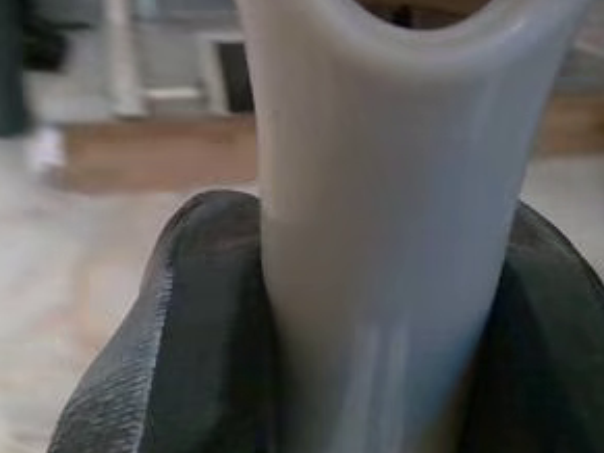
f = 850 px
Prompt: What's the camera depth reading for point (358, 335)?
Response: 2.7in

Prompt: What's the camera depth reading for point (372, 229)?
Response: 2.5in

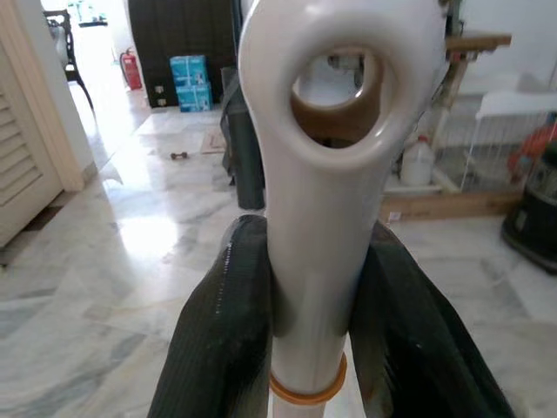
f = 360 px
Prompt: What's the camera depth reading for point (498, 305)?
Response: 41.8in

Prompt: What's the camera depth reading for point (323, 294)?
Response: 2.9in

